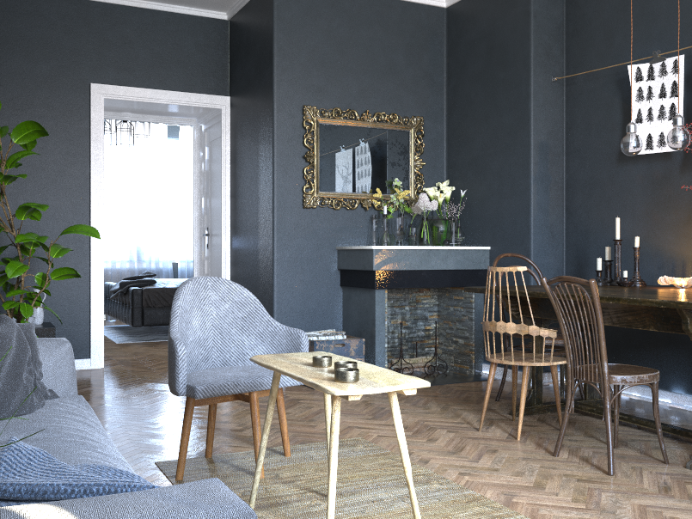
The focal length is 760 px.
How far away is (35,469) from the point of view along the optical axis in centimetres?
150

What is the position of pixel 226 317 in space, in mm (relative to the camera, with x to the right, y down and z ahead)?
(-537, 261, 3459)

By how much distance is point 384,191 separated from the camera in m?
6.00

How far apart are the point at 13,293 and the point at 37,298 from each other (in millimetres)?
417

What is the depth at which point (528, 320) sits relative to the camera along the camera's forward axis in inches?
169

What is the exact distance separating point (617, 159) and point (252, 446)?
3005 millimetres

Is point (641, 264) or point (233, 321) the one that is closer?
point (233, 321)

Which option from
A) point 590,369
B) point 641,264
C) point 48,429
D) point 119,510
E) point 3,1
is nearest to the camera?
point 119,510

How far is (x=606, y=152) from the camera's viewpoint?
198 inches

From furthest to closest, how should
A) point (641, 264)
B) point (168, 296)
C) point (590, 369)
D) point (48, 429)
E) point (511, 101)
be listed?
1. point (168, 296)
2. point (511, 101)
3. point (641, 264)
4. point (590, 369)
5. point (48, 429)

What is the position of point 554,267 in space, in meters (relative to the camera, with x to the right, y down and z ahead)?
(1.48, 0.06, 5.36)

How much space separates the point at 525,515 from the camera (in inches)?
104

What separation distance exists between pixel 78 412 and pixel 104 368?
12.4 ft

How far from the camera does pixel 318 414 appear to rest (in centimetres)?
434

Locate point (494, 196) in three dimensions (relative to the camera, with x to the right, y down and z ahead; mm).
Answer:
(1112, -472, 5657)

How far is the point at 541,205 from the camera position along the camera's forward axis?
5.30 m

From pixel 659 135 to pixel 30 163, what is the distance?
4569 millimetres

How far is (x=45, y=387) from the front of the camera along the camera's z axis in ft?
8.62

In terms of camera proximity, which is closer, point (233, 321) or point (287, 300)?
point (233, 321)

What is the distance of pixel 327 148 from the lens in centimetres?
579

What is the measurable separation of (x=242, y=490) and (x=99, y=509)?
82.2 inches

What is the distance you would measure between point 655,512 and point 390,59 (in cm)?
426
